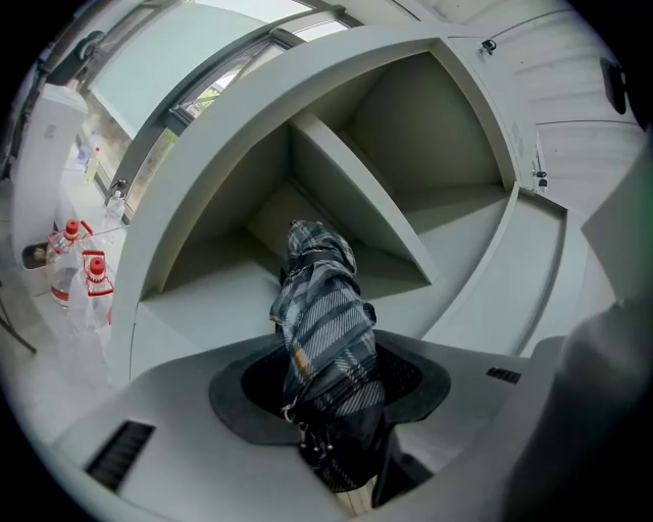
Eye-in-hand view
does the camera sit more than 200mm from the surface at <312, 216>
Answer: yes
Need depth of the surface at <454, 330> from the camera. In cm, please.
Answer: 14.5cm
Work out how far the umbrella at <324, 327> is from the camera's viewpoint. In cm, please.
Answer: 7.1cm
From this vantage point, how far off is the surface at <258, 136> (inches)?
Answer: 3.3in
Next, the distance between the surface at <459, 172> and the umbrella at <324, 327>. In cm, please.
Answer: 37.2cm
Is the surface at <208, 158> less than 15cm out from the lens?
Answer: yes
